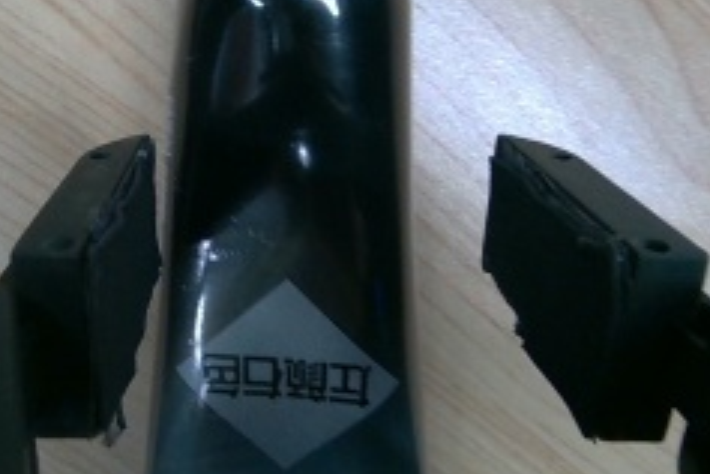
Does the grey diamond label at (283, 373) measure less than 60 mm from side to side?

Yes.

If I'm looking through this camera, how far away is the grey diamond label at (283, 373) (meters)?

0.11

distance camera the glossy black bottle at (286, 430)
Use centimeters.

11

